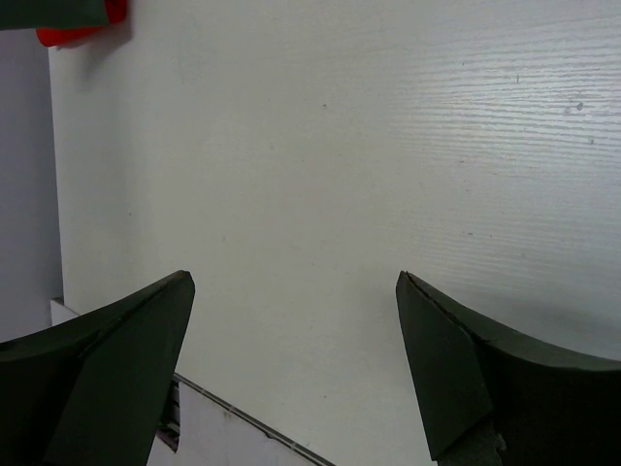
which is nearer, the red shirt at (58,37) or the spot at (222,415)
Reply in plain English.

Looks like the spot at (222,415).

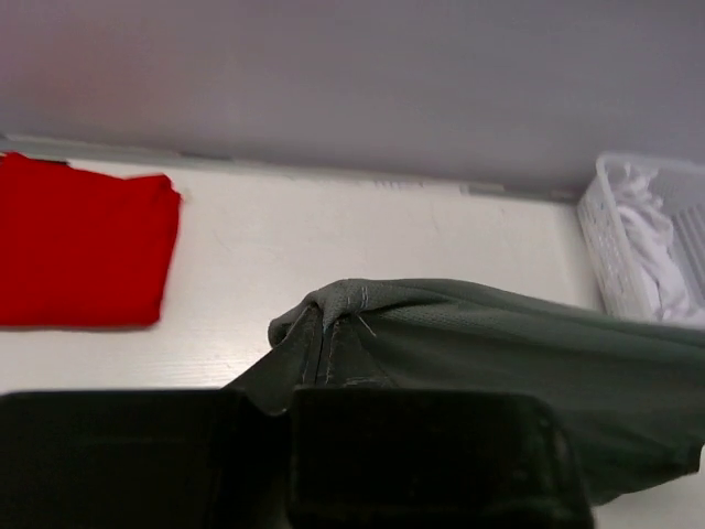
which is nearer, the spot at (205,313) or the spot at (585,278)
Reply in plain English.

Looks like the spot at (205,313).

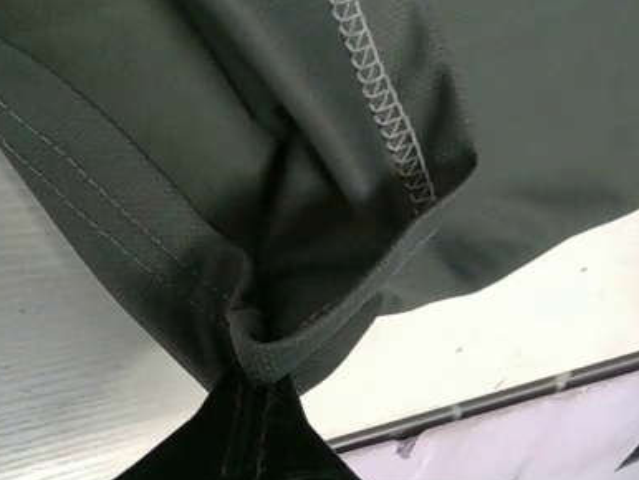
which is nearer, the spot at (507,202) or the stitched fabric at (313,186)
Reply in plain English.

Looks like the stitched fabric at (313,186).

